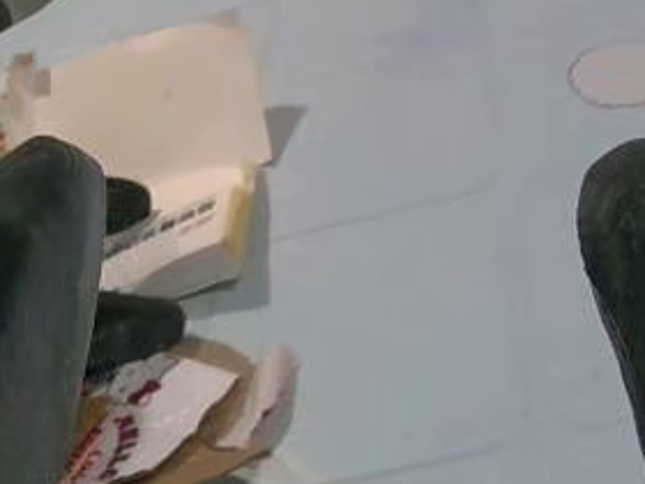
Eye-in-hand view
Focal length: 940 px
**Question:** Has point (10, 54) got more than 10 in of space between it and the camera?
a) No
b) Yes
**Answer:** b)

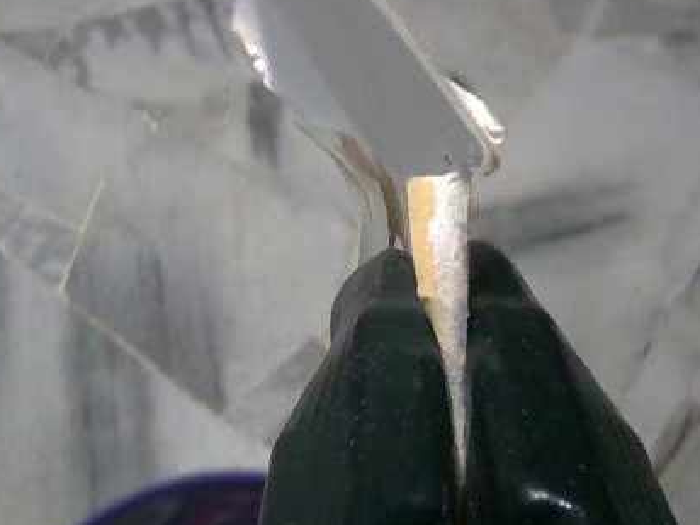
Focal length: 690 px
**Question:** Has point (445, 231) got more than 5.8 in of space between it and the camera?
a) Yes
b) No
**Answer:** b)

